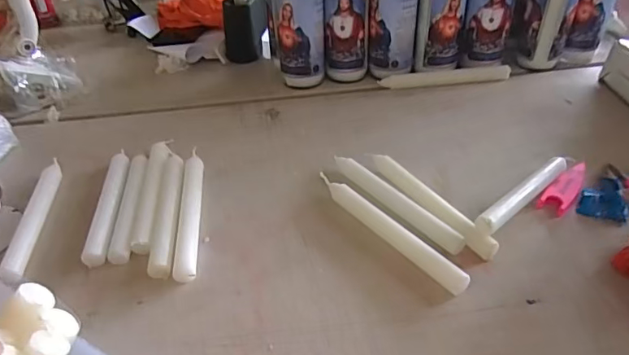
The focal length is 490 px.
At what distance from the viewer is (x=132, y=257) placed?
529 mm

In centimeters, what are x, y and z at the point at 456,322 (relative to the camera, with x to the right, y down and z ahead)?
(12.9, 13.2, 44.0)

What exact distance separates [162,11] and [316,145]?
64.2 centimetres

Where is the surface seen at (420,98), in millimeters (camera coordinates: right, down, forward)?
(168, -124, 787)

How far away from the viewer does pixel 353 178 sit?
0.594 meters

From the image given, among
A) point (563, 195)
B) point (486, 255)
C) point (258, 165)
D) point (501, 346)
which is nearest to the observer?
point (501, 346)

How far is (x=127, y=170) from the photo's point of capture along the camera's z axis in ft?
2.072

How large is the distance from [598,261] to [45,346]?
49.2 centimetres

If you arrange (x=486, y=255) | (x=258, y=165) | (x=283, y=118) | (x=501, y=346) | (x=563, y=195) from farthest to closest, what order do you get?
(x=283, y=118) → (x=258, y=165) → (x=563, y=195) → (x=486, y=255) → (x=501, y=346)

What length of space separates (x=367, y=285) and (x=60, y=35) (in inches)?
35.20

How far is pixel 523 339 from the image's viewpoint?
16.82 inches

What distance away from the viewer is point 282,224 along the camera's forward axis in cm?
55.9

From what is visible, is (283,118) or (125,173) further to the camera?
(283,118)

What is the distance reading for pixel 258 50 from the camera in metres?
0.956

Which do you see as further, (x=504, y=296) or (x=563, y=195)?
(x=563, y=195)

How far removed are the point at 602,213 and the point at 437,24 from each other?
1.304 ft

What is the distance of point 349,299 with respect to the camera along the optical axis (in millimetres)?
471

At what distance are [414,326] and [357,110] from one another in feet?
1.318

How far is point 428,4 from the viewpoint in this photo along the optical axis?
31.50 inches

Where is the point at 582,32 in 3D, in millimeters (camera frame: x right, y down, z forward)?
(453, -242, 849)

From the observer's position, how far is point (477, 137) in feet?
2.262

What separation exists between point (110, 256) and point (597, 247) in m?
0.512
